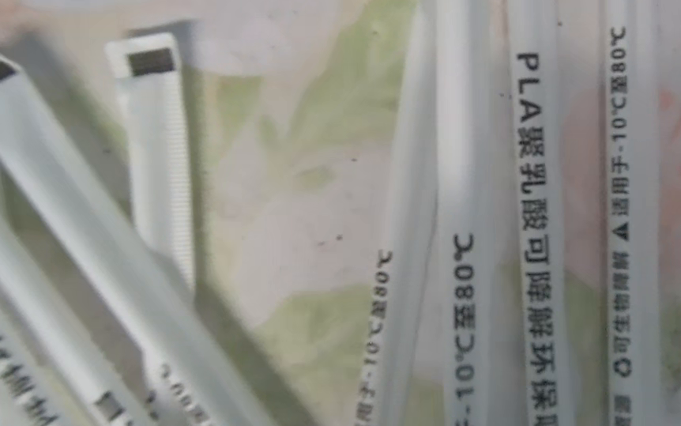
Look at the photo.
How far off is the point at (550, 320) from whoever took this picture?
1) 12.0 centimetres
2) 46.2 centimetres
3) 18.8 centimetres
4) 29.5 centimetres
1
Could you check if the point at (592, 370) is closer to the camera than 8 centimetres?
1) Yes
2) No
2
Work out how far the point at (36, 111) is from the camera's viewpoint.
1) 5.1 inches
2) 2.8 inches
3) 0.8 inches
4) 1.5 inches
1
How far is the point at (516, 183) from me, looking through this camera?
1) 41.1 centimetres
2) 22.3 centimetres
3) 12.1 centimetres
3
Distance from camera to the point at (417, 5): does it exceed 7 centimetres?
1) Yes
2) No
1
